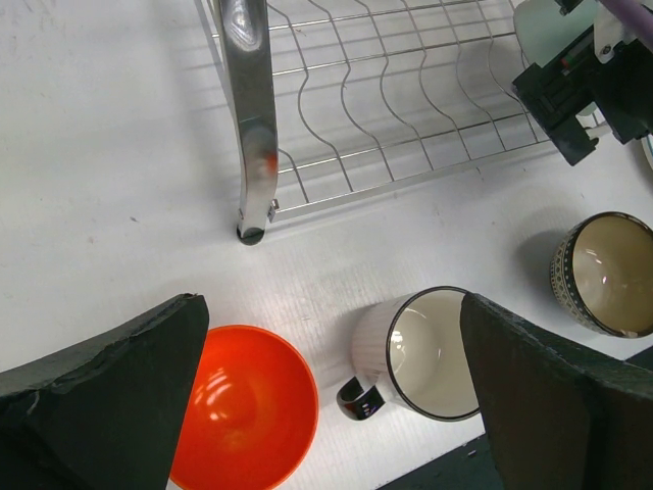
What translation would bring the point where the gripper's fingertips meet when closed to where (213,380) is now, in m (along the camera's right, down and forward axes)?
(-0.085, 0.080, 0.179)

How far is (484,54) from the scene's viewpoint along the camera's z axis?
1.544 ft

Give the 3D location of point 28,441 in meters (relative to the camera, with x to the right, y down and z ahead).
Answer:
(-0.045, 0.029, 0.066)

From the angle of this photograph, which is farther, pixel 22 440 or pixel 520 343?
pixel 520 343

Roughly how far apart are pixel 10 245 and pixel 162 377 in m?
0.298

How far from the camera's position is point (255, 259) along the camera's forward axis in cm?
37.3

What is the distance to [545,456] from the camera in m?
0.088

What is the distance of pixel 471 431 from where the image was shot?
379 mm

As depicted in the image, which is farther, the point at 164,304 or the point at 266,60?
the point at 266,60

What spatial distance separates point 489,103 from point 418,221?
15.8 centimetres

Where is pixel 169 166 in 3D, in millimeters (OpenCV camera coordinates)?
(-131, -65, 374)

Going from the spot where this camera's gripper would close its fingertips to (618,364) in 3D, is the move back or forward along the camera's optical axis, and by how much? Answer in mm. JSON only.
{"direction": "back", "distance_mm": 64}

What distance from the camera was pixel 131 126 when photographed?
1.228 feet

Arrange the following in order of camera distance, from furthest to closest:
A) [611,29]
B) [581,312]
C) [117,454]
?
1. [581,312]
2. [611,29]
3. [117,454]

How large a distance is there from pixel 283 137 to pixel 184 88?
9.6 cm

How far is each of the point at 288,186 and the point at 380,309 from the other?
13.5cm

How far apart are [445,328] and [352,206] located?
133mm

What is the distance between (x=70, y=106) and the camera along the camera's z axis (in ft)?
1.205

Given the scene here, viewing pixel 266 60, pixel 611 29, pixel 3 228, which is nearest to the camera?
pixel 266 60

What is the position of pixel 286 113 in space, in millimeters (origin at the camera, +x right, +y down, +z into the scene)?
(-37, -119, 405)

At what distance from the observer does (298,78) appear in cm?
41.6

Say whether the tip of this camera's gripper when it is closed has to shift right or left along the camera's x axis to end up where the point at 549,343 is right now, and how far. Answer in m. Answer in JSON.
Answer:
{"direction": "right", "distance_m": 0.047}

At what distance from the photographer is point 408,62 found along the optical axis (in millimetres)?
447

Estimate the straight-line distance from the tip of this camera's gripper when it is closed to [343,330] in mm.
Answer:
234

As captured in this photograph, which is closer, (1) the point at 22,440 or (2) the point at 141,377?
(1) the point at 22,440

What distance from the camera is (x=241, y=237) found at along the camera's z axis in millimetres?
369

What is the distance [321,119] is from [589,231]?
0.887 ft
